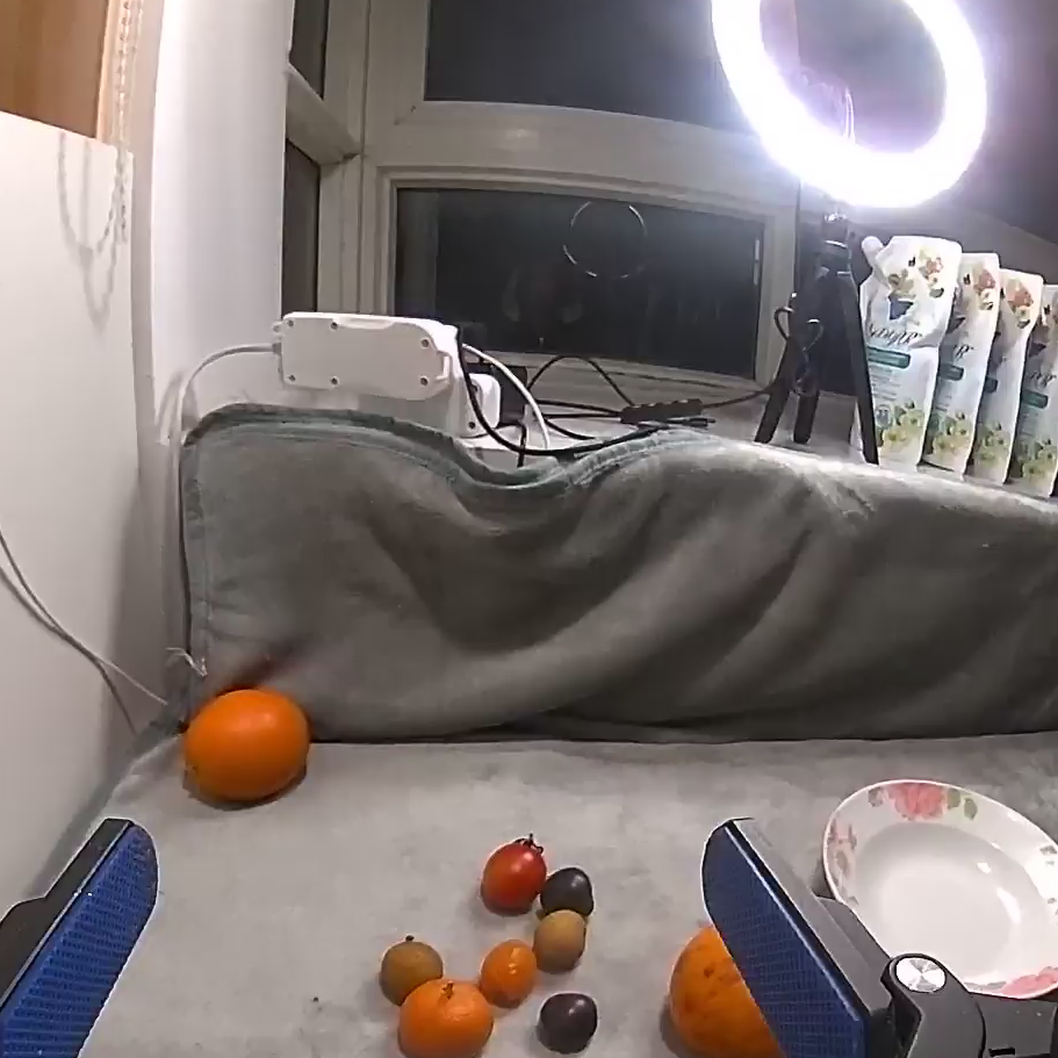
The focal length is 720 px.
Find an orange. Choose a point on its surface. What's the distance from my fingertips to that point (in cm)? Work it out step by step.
Where the fingertips would meet: pixel (429, 813), depth ≈ 13.1 cm
Orange: pixel (246, 743), depth ≈ 38.9 cm
Ahead = object depth − fingertip depth = 38.9 − 13.1 = 25.8 cm
Right of the fingertips ≈ -10.3 cm
Down from the fingertips ≈ 3.1 cm
Distance = √(ahead² + right² + down²) = √(25.8² + (-10.3)² + 3.1²) = 28.0 cm
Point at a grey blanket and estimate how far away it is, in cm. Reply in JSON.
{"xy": [685, 581], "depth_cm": 43.0}
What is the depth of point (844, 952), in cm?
7.2
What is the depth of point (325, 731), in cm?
45.7
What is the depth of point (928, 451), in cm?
56.7
